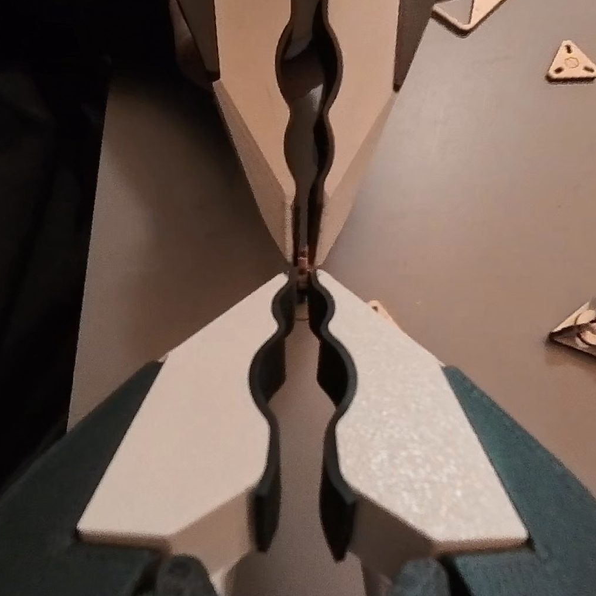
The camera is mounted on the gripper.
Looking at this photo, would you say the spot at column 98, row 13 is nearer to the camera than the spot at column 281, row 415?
nope
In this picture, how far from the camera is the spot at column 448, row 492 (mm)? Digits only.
68
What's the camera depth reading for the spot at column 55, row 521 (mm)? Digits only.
65
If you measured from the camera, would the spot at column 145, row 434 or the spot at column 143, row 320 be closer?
spot at column 145, row 434
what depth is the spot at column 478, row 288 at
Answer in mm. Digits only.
239
